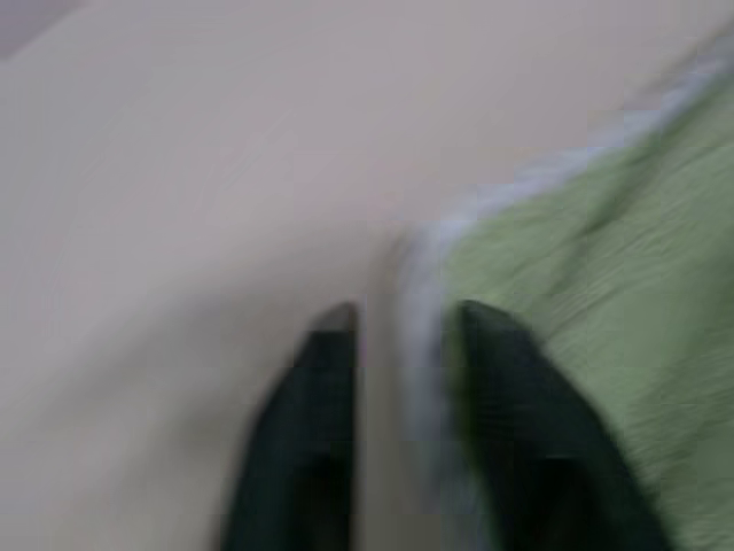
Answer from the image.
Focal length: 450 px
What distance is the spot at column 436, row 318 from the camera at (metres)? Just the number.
0.091
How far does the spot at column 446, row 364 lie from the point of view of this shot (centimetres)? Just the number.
8.5
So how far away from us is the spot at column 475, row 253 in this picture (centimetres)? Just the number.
10.1
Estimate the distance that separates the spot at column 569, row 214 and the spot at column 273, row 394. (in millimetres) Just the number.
77
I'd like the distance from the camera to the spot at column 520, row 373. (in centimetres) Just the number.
7.0
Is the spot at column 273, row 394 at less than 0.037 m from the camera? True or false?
false
